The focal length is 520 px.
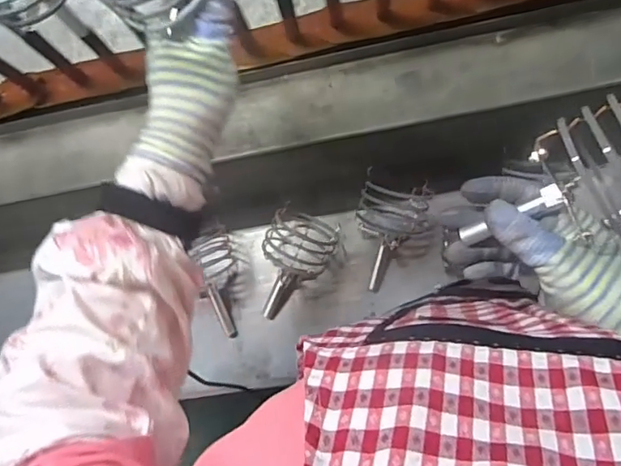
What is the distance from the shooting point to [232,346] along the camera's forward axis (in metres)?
0.741

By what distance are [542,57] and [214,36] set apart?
14.46 inches

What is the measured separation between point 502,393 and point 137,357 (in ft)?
0.711

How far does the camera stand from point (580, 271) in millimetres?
351

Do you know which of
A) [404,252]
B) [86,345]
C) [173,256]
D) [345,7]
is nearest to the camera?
[86,345]

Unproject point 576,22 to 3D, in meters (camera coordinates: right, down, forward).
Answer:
(0.282, -0.223, 0.549)

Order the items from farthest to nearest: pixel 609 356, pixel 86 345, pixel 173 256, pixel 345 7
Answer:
pixel 345 7
pixel 173 256
pixel 86 345
pixel 609 356

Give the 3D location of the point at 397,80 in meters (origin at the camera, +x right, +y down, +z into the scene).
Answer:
(0.097, -0.169, 0.578)

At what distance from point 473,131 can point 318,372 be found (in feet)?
1.696

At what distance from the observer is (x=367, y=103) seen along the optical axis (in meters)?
0.579

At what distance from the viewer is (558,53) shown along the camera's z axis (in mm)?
551

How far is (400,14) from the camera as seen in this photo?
22.18 inches

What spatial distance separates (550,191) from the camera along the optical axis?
0.371 meters

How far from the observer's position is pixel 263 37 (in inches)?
22.50

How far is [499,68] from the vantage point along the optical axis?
555 mm

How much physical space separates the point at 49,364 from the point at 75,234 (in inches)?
3.22

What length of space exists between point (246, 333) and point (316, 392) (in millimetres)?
480

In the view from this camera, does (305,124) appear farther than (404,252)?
No

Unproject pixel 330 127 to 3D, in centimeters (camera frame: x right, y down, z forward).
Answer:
(2.2, -11.9, 58.2)

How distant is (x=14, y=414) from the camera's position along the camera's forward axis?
0.307m

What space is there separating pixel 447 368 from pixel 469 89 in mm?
362

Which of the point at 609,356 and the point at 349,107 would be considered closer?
the point at 609,356

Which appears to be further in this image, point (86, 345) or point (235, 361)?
point (235, 361)
